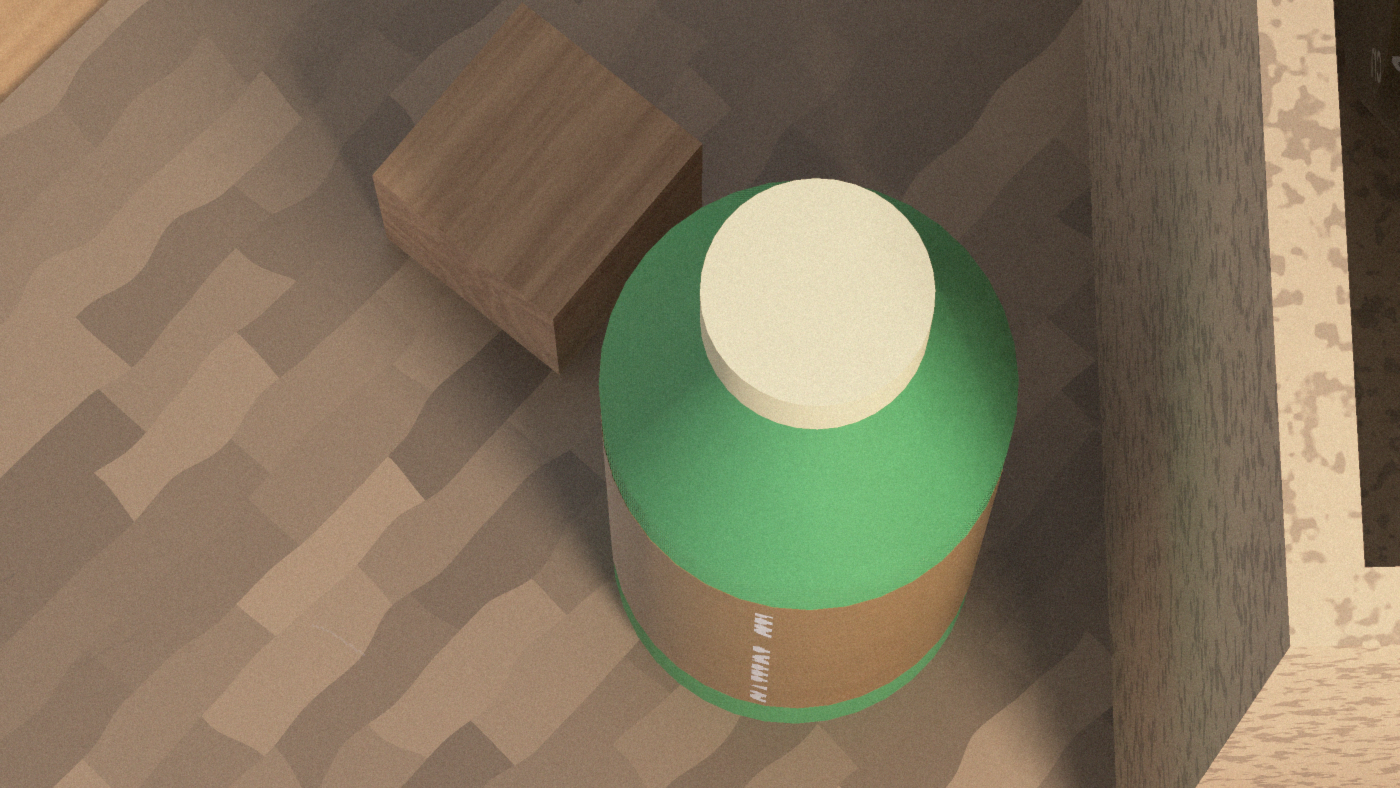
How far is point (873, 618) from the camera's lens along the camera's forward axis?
2.234 ft

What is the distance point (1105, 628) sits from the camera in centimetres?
76.3

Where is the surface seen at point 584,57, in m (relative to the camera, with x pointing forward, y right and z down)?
(0.747, -0.018, -0.053)

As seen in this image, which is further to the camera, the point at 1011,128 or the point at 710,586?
the point at 1011,128

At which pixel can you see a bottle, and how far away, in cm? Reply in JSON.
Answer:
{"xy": [802, 445], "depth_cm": 62.7}

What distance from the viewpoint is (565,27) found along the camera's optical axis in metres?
0.786

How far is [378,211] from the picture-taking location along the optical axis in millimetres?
779

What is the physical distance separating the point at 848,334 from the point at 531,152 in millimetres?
145

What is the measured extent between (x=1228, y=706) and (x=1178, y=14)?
9.9 centimetres

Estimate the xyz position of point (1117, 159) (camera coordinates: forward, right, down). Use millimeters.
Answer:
(732, 64, -36)

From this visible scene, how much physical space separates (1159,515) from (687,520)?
75 millimetres

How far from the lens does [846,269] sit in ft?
2.002

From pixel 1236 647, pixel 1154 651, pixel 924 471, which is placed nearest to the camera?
pixel 1236 647

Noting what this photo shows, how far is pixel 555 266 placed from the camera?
739mm

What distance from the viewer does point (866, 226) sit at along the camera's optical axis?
61.2 cm

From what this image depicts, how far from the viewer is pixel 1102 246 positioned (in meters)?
0.761

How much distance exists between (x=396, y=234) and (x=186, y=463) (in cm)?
5.0

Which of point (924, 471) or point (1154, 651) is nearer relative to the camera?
point (924, 471)
